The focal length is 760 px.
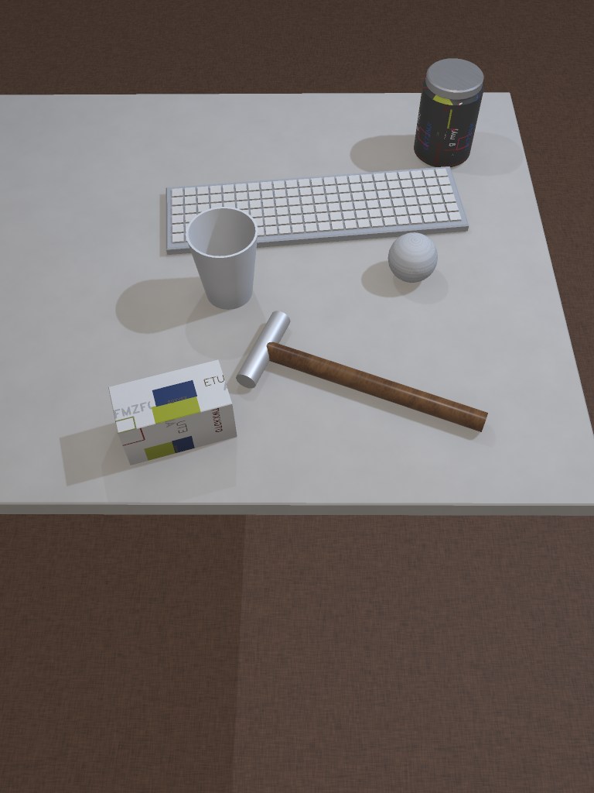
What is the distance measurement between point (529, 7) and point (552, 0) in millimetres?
109

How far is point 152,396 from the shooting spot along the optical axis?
2.813 feet

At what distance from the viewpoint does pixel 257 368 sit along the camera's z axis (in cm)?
93.9

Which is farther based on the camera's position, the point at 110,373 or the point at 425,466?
the point at 110,373

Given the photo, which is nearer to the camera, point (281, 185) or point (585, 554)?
point (281, 185)

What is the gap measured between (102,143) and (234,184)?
0.249 meters

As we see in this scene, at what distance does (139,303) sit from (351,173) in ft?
1.262

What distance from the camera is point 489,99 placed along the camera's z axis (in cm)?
127.3

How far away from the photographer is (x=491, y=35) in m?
2.820

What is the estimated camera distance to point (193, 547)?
5.593ft

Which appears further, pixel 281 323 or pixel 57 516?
pixel 57 516

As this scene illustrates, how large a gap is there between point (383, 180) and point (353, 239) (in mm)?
121

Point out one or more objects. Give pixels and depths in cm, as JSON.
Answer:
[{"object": "keyboard", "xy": [327, 207], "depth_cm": 111.2}, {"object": "box", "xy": [172, 412], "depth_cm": 84.5}]

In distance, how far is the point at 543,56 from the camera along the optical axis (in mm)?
2740

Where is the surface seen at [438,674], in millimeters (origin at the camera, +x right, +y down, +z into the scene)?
(289, 567, 1545)

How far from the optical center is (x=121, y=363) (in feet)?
3.197

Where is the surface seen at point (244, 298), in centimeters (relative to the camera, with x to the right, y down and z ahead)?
(-7.0, -13.1, 101.6)

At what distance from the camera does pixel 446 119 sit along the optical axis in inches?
43.29
